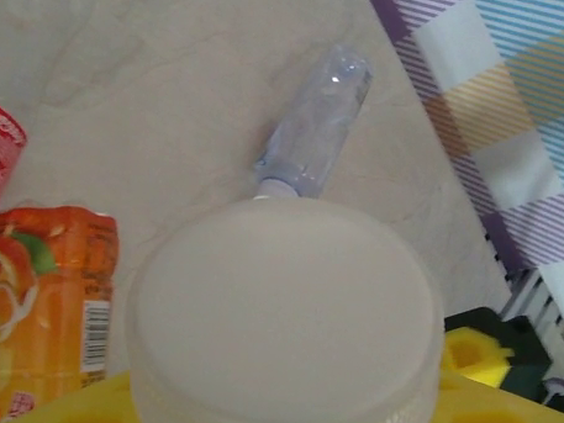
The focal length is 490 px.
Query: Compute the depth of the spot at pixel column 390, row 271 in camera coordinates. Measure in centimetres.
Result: 6.4
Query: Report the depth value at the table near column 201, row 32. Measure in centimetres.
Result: 39.7
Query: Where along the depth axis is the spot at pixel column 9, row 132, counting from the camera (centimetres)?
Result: 23.7
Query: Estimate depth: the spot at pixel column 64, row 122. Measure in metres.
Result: 0.309
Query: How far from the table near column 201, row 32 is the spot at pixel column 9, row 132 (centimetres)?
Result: 20.5
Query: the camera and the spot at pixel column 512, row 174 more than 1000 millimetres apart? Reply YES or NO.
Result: NO
